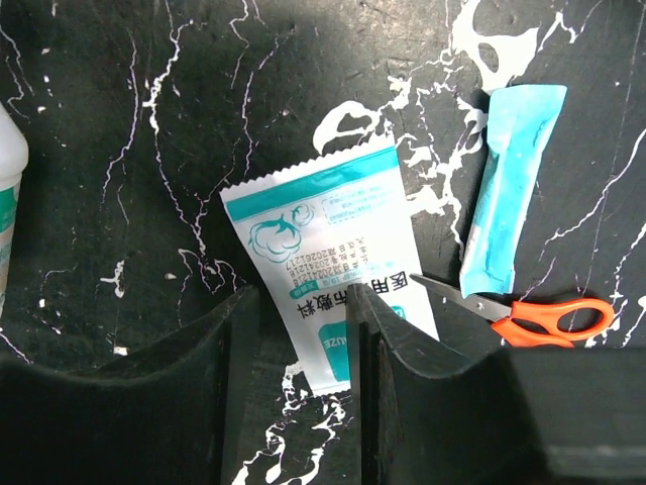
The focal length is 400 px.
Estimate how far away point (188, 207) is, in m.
0.135
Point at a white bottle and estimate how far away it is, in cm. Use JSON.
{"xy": [14, 151], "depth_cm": 10.4}
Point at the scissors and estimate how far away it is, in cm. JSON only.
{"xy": [546, 315], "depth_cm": 16.2}
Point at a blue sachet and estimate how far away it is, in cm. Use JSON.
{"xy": [523, 111], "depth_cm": 12.5}
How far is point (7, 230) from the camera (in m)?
0.114
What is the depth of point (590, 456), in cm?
2.9
